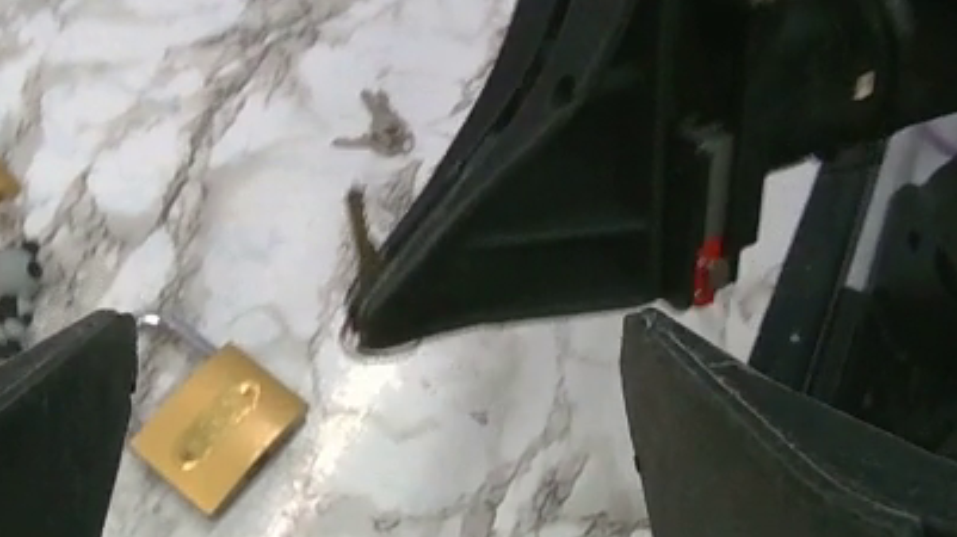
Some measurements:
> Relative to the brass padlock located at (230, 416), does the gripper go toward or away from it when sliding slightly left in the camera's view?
Toward
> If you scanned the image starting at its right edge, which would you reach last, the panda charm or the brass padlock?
The panda charm
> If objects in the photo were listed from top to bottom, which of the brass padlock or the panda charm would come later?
The brass padlock
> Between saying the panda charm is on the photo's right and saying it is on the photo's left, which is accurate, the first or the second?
The second
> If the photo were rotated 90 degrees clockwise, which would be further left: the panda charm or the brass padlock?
The brass padlock
